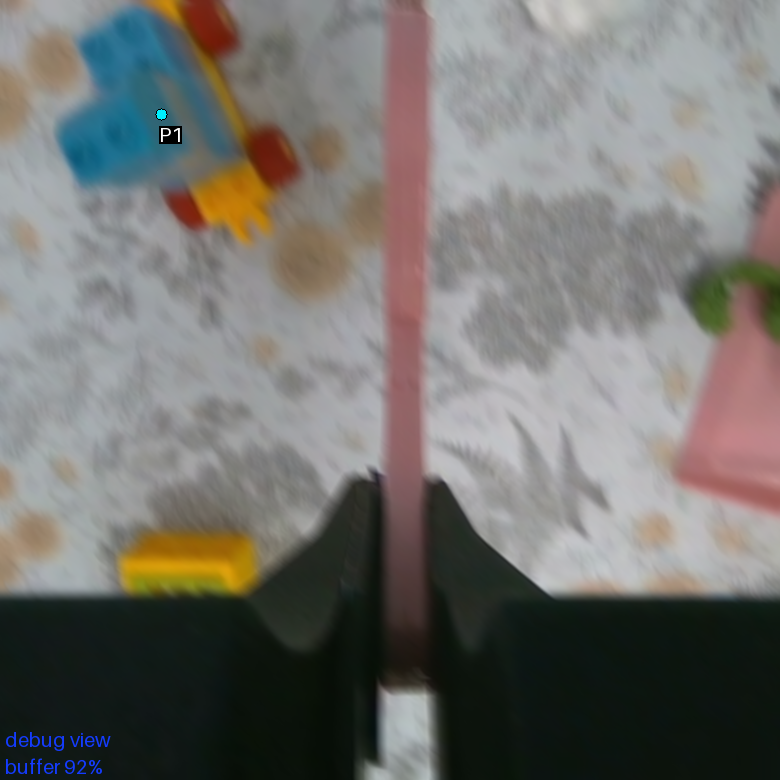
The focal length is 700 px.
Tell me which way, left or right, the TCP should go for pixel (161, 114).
left

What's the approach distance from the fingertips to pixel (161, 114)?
15.4 cm

